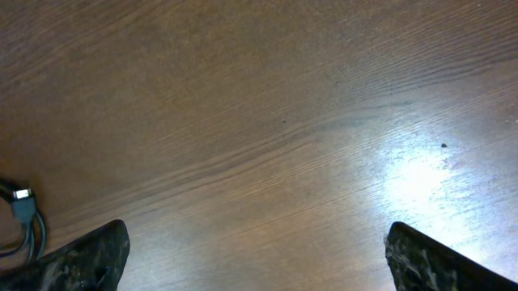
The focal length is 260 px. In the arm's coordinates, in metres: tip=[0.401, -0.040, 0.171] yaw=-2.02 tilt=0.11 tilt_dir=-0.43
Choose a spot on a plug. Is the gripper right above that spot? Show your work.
Plug: pixel (24, 201)
Where the gripper would land: (258, 122)
Error right in the picture ≈ -0.266 m
Error up in the picture ≈ -0.094 m
Picture right, in the arm's axes = (cos(yaw), sin(yaw)) = (cos(-2.02), sin(-2.02)) = (-0.434, -0.901)
Picture up, in the arm's axes = (-sin(yaw), cos(yaw)) = (0.901, -0.434)
Move = error right · picture right + error up · picture up = -0.266 · (-0.434, -0.901) + (-0.094) · (0.901, -0.434) = (0.031, 0.280) m
Target = tip + move = (0.401, -0.040) + (0.031, 0.280) = (0.432, 0.240) m
Distance to move = √(0.031² + 0.280²) = 0.282 m
Lined up (within 0.02 m)? 0.282 ≥ 0.02, so no
